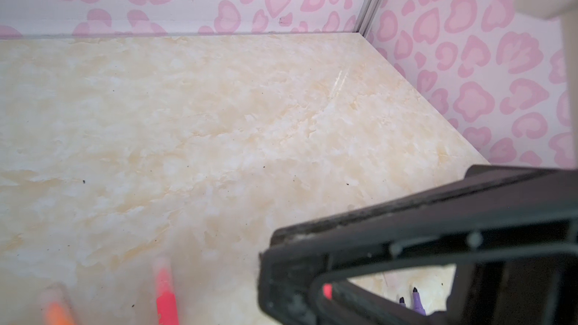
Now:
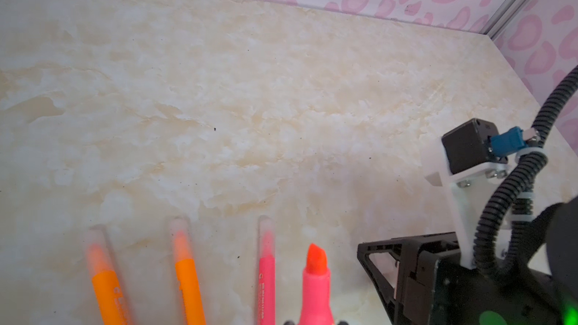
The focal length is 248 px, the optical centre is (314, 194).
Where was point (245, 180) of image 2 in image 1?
[129, 224]
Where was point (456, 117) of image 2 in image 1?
[340, 110]
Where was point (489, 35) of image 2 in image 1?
[360, 32]
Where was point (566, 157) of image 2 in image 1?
[437, 122]
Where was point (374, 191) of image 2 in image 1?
[272, 197]
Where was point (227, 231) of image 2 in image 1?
[115, 284]
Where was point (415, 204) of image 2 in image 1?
[314, 197]
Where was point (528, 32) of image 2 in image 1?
[389, 25]
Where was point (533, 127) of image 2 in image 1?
moved
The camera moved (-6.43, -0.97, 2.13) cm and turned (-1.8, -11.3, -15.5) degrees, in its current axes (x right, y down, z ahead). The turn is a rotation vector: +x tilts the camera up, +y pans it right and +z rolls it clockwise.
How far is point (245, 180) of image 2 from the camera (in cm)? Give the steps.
Match in image 1: (129, 224)
Lens distortion: small
With the camera's turn undone = (129, 224) rotated by (1.8, 11.3, 15.5) degrees = (196, 175)
Shift in x = 196 - 245 = -49 px
Pixels from centre = 196 - 314 = -118 px
Depth = (focal length × move right - pixels from centre × move ahead) / shift = (248 × (-6.43) - (-118) × 2.13) / (-49) = (-1594.64 - (-251.34)) / (-49) = -1343.3 / (-49) = 27.4 cm
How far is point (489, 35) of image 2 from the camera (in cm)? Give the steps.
Match in image 1: (360, 32)
Lens distortion: small, but non-square pixels can throw off triangulation
Depth ≈ 65.3 cm
